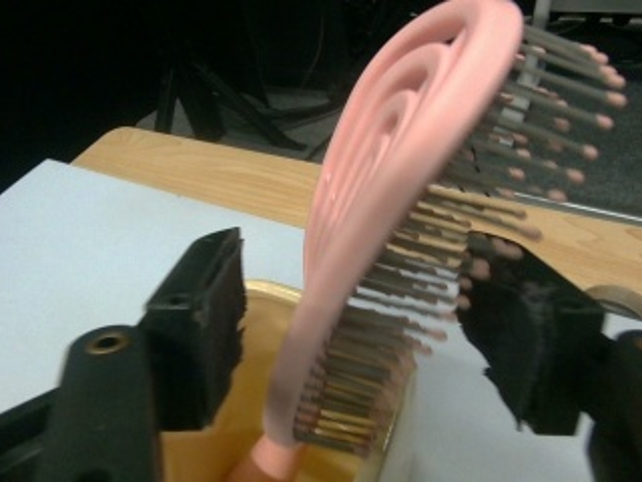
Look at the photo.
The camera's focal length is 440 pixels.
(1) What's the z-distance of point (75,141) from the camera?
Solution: 1.206 metres.
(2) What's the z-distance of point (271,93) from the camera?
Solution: 1.611 metres.
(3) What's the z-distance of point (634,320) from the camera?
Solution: 0.258 metres.
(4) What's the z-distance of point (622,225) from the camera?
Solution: 0.326 metres.
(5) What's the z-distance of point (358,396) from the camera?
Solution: 0.088 metres.
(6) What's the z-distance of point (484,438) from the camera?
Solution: 0.226 metres.
